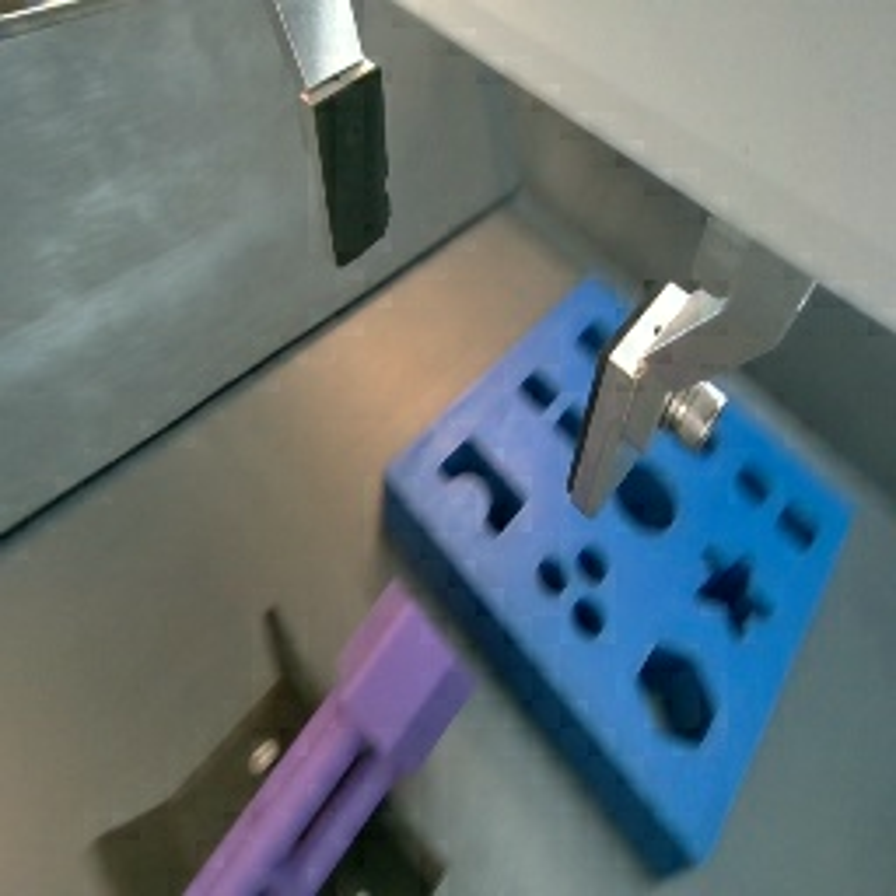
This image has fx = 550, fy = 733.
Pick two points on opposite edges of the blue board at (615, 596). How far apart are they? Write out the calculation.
True size ≈ 23.9 cm
Edge pixels: (515, 692), (778, 441)
Size in pixels = √((778 - 515)² + (692 - 441)²) = 364 px
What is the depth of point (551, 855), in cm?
29.7
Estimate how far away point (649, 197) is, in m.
0.496
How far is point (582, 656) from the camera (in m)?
0.299
